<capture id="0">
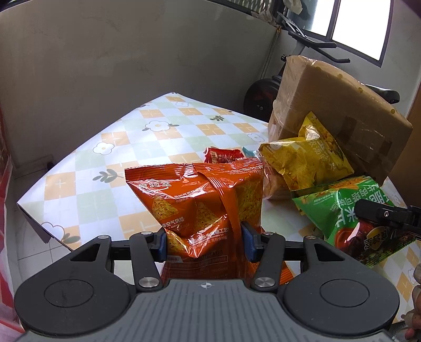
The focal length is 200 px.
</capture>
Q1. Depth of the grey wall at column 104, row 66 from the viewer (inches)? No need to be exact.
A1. 31

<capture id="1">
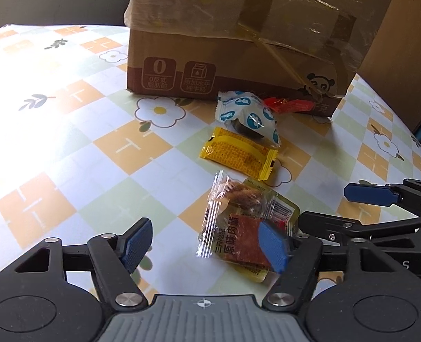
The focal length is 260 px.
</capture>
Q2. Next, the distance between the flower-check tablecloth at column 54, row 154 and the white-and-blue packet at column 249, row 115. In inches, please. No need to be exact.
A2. 7

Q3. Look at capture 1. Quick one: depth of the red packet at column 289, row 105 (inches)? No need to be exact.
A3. 10

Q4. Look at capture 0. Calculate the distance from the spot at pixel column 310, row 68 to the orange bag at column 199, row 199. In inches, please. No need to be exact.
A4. 11

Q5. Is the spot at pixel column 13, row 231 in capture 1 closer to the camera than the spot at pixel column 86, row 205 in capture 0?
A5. Yes.

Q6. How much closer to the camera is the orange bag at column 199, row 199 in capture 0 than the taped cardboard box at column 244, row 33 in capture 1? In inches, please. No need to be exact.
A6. 5

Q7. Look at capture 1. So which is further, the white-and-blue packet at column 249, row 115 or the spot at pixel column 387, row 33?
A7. spot at pixel column 387, row 33

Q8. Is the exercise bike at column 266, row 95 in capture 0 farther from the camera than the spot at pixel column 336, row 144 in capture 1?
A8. Yes.

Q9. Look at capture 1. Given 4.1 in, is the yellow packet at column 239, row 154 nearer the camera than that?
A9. No.

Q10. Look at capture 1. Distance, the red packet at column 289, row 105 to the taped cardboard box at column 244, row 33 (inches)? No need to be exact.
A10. 4

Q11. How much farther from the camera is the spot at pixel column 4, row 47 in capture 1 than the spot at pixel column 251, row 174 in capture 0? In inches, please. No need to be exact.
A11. 7

